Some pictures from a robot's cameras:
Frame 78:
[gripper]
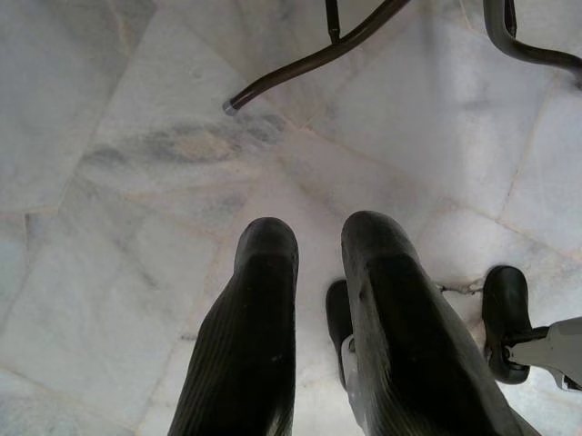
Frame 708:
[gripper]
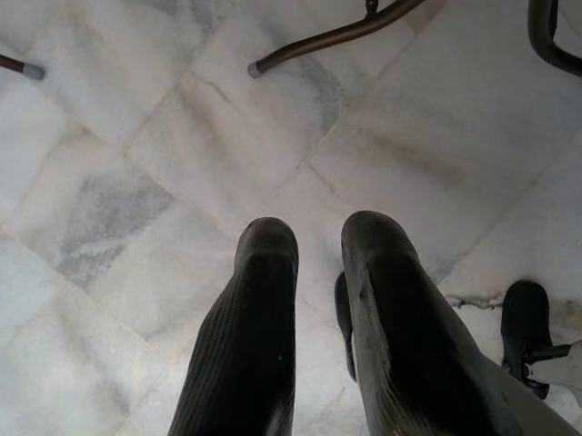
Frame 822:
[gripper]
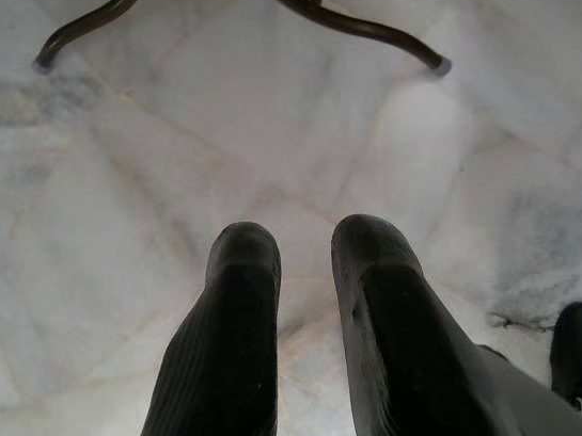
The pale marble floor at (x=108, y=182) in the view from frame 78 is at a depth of 699mm.
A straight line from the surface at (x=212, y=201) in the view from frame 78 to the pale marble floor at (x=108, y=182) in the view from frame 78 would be 206mm long.
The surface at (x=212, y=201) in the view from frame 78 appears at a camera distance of 680mm.
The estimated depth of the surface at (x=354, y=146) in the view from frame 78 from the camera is 668mm.
